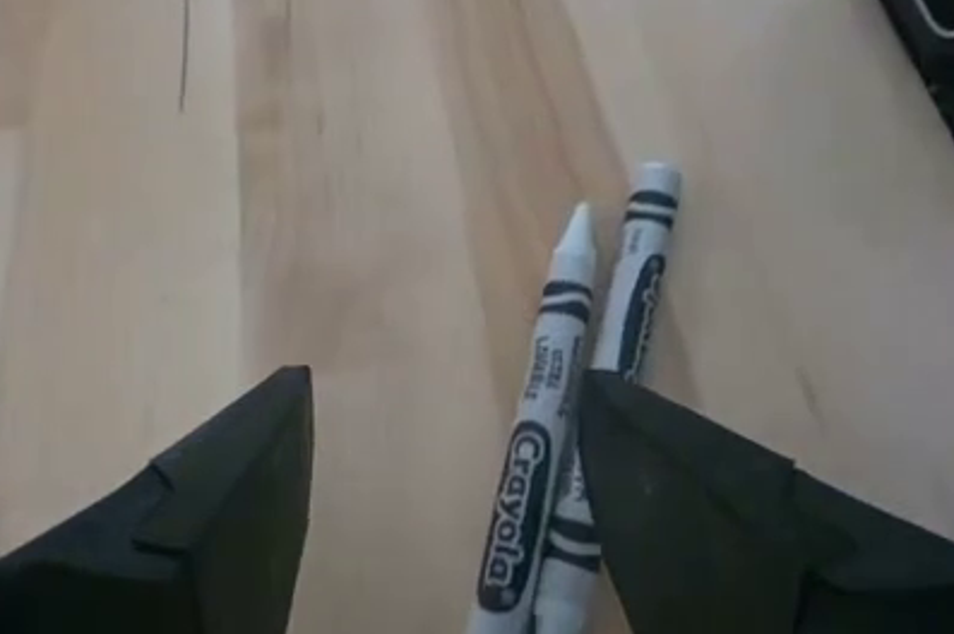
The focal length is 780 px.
<question>Is the white crayon located at (553,330) sitting left or right of the fingertips?</question>
<answer>To bring the tool in line with the white crayon located at (553,330), nudge it right.</answer>
<question>How far ahead, along the approach direction, is the white crayon located at (553,330) from the gripper fingers?</question>
<answer>The forward distance from the fingertips along the tool axis to the white crayon located at (553,330) is 0.022 meters.</answer>
